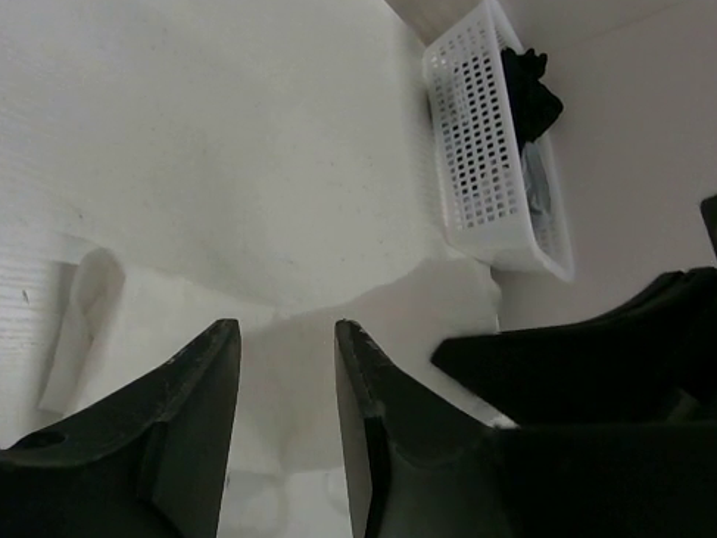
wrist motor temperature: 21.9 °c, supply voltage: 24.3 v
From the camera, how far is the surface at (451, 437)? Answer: 76 mm
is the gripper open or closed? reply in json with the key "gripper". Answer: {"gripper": "open"}
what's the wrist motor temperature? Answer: 21.9 °c
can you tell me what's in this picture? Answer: a robot gripper is over a rumpled cloth on a flat surface, with a plastic basket holding some dark fabric-like stuff nearby.
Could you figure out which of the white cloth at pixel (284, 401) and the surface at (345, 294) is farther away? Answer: the surface at (345, 294)
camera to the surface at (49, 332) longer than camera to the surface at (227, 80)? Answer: no
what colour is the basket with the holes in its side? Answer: the basket is white.
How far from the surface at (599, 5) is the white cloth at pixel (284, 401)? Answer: 724 mm
